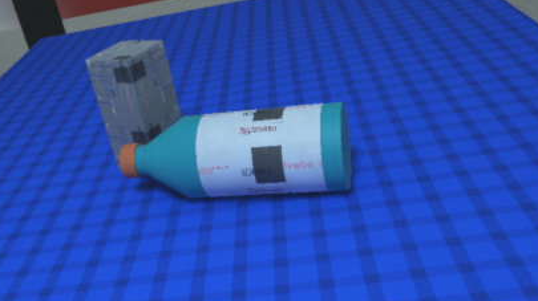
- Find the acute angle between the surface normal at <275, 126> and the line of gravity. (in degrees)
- 30°
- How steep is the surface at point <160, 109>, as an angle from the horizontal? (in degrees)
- 90°
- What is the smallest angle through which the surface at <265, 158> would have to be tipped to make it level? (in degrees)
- 72°
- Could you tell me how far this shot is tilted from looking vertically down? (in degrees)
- 64°
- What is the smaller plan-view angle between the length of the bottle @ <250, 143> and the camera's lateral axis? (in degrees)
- 9°
